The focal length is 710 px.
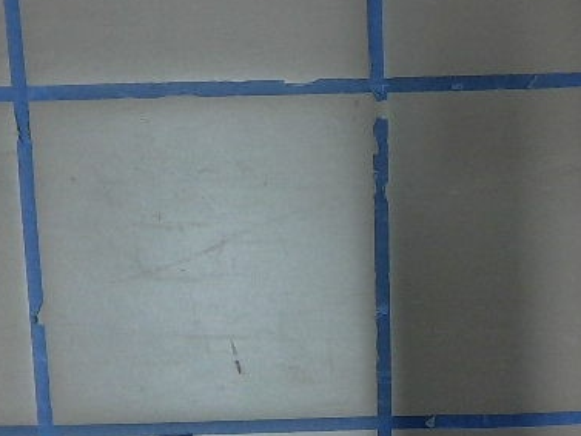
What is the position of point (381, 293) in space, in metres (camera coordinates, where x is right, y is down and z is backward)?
(0.064, 0.053, -0.498)

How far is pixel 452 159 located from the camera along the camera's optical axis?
477 mm

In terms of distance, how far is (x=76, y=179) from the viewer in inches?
19.72

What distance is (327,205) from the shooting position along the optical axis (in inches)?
19.30

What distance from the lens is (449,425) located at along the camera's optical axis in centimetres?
51.2

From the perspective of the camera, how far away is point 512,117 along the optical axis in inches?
18.46

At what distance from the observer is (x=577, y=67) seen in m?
0.459

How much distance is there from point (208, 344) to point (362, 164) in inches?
6.60

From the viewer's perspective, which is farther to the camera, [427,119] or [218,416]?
[218,416]

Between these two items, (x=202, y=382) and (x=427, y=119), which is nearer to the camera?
(x=427, y=119)

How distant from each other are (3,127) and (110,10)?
0.108 meters

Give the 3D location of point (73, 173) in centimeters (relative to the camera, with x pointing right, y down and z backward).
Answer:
(-14.7, -3.1, -50.0)

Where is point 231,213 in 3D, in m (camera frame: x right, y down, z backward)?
(-0.040, -0.003, -0.497)

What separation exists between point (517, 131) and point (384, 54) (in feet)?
0.342

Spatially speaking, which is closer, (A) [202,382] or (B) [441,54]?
(B) [441,54]

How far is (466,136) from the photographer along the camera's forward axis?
474 millimetres

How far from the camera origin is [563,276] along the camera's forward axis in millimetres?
486

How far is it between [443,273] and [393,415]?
0.360 feet

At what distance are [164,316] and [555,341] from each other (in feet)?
0.908

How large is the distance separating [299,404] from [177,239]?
0.146 meters

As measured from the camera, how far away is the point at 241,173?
491 millimetres
